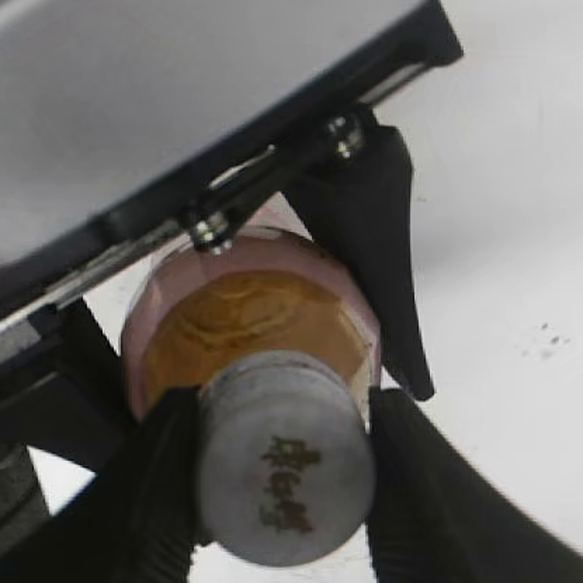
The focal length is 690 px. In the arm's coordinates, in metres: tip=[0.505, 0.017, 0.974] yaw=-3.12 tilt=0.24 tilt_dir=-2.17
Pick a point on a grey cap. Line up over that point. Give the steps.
Grey cap: at (287, 476)
Spot straight below the gripper: (285, 444)
Error right in the image: about -0.003 m
Error up in the image: about 0.003 m
Image right, in the arm's axes = (cos(yaw), sin(yaw)) = (cos(-3.12), sin(-3.12)) = (-1.000, -0.022)
Image up, in the arm's axes = (-sin(yaw), cos(yaw)) = (0.022, -1.000)
Move = error right * image right + error up * image up = -0.003 * (-1.000, -0.022) + 0.003 * (0.022, -1.000) = (0.003, -0.003) m
Target = tip + move = (0.505, 0.017) + (0.003, -0.003) = (0.508, 0.014) m
Distance to move = sqrt(0.003^2 + (-0.003)^2) = 0.004 m
Lined up before moving (within 0.02 m)? 0.004 < 0.02, so yes
